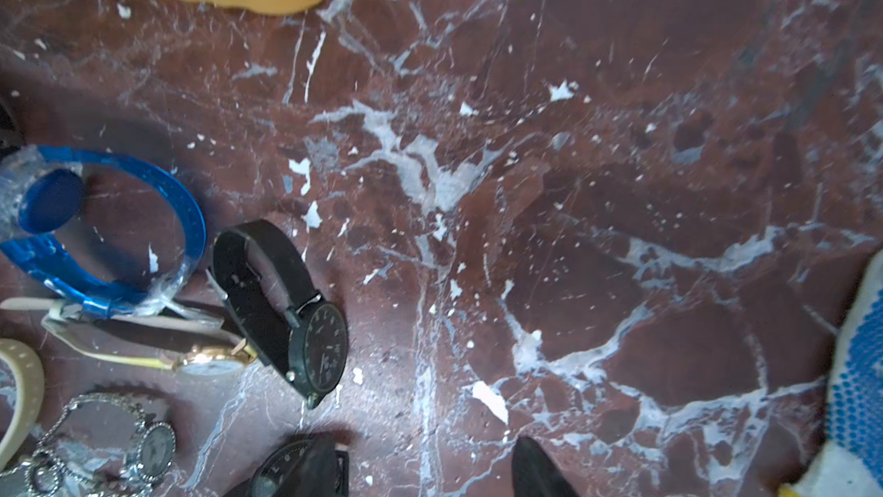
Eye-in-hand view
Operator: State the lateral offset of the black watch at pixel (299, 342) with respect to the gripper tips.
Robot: Looks like 5.5 centimetres to the left.
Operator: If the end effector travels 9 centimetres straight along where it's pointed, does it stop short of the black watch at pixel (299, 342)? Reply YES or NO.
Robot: NO
